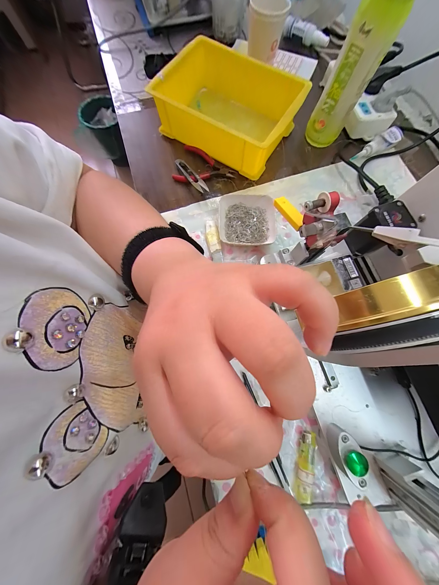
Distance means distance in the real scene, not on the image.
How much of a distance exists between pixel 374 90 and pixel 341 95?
6.00 inches

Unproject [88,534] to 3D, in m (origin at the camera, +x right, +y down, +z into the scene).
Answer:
(-0.092, 0.170, 0.133)

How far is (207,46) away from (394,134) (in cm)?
39.8

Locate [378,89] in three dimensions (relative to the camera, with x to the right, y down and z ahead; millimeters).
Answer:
(318, -405, 377)

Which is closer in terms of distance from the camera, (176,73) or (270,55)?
(176,73)

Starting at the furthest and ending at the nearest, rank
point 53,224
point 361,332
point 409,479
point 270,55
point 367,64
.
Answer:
point 270,55 → point 367,64 → point 409,479 → point 53,224 → point 361,332

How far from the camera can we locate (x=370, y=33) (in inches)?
9.81

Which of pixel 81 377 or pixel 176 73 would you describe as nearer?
pixel 81 377

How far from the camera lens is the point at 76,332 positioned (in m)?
0.146

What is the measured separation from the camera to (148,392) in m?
0.073

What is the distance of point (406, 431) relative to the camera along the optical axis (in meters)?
0.251

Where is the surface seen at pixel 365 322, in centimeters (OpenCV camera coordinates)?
(9.2, 1.9, 11.9)

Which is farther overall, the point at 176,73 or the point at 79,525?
the point at 176,73

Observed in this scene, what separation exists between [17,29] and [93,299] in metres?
2.451

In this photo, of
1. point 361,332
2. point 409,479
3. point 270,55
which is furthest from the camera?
point 270,55

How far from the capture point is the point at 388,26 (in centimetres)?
23.9

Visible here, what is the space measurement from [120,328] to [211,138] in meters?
0.359

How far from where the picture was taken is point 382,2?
8.91 inches

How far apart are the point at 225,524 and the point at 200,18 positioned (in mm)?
869

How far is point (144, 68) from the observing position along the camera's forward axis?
1.350ft

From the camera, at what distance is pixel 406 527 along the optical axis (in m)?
0.240

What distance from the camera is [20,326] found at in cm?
12.0

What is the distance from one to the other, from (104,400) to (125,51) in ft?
2.452
